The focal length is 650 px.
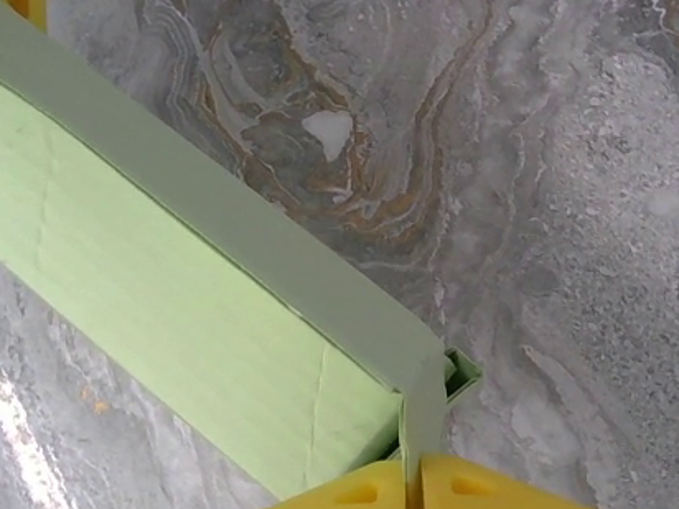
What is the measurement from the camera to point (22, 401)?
0.233m

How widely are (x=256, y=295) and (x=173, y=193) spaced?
0.084 ft

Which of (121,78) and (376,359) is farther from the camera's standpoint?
(121,78)

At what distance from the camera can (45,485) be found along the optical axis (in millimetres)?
222

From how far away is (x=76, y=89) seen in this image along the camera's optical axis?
0.125 metres

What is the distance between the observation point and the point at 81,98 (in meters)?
0.124

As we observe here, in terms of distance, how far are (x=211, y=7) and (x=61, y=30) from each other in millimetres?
65

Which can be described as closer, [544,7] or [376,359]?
[376,359]

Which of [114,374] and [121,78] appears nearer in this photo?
[114,374]

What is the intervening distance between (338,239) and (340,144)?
0.039 meters

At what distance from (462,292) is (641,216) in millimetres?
71

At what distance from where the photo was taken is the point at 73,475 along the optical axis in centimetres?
22.2

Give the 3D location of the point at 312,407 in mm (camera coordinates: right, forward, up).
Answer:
(-4, 94, -22)

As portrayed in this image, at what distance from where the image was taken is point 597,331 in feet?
0.689

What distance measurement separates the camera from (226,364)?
0.104m

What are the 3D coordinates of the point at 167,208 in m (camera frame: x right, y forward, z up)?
(-0.027, 0.106, 0.007)

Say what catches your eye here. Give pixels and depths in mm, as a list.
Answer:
- paper box (126, 228): 111 mm
- table (669, 96): 234 mm

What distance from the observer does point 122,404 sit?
0.745ft
